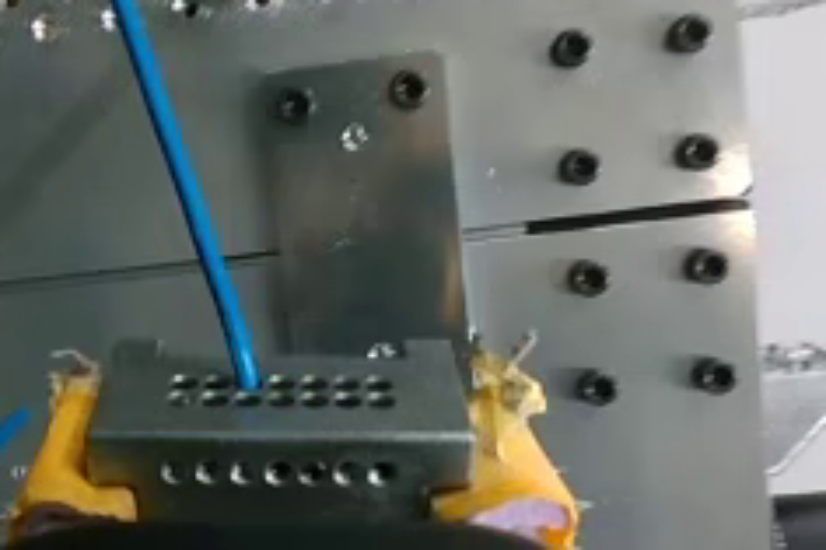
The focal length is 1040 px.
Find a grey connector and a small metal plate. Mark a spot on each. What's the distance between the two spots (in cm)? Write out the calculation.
Grey connector: pixel (278, 422), depth ≈ 11.9 cm
Small metal plate: pixel (362, 197), depth ≈ 28.6 cm
Gap across the image ≈ 5.5 cm
Depth gap = 28.6 − 11.9 = 16.7 cm
Straight-line distance = √(gap across the image² + depth gap²) = √(5.5² + 16.7²) = 17.6 cm
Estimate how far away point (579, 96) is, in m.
0.28
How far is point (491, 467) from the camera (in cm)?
12.0
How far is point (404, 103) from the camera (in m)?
0.28
